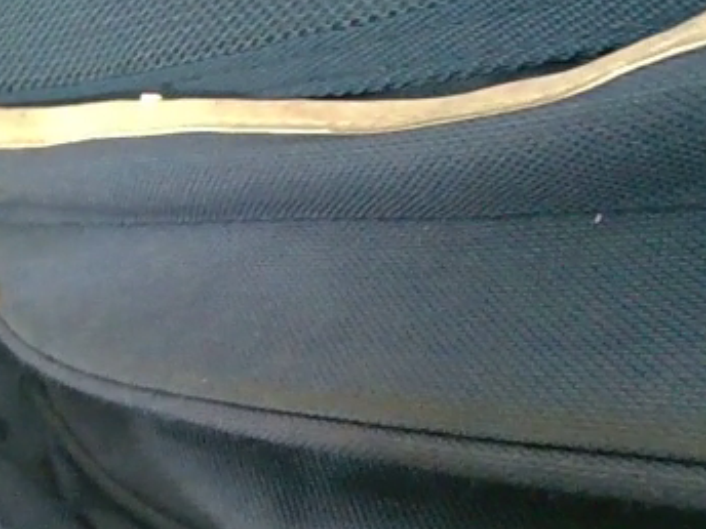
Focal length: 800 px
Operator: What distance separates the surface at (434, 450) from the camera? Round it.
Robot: The depth is 4 in.
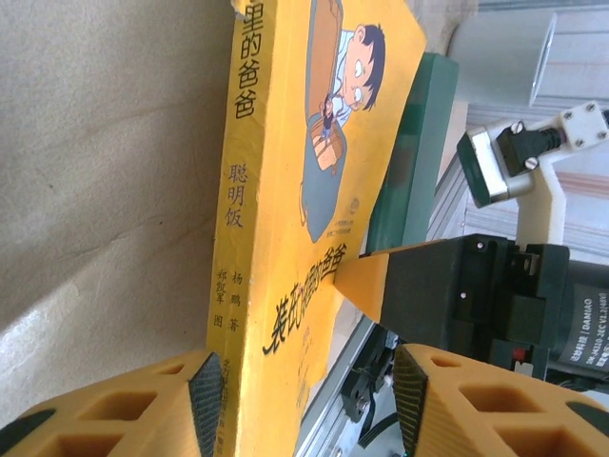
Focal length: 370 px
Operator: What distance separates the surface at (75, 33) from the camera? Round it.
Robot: The depth is 3 in.
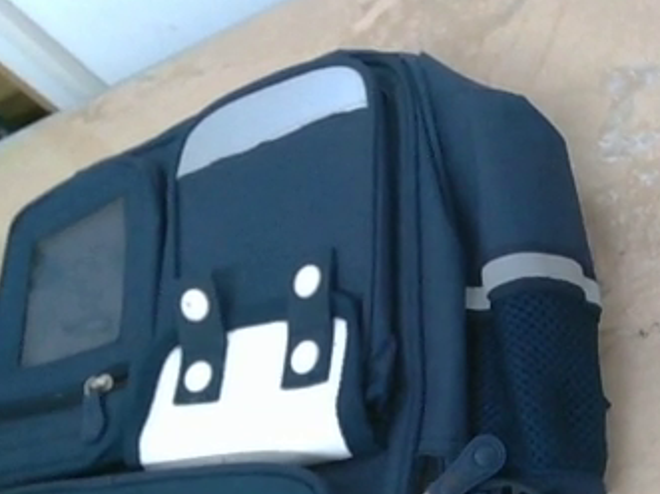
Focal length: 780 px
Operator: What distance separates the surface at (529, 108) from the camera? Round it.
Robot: The depth is 13 in.
